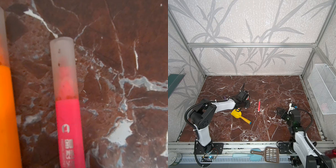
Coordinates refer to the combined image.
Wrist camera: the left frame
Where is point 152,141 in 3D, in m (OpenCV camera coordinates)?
(0.051, 0.040, 0.109)

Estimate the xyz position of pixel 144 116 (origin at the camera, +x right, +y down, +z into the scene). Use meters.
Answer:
(0.045, 0.023, 0.110)

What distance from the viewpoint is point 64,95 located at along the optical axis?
9.1 centimetres

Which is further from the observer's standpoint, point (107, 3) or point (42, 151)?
point (107, 3)

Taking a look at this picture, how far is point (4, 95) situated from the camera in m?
0.09

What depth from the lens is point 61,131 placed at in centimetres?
8.8

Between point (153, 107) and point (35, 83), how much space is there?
3.41 inches

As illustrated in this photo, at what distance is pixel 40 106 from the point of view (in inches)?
3.92

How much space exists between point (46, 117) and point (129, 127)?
5.9 cm

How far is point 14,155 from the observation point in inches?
3.33

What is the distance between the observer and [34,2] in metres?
0.11

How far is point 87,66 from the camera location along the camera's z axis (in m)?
0.11

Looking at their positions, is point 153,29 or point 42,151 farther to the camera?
point 153,29

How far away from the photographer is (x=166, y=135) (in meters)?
0.11

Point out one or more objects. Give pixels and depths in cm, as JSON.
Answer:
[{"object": "capped pink pen", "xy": [70, 137], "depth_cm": 8.7}]

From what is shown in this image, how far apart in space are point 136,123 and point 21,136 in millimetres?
80
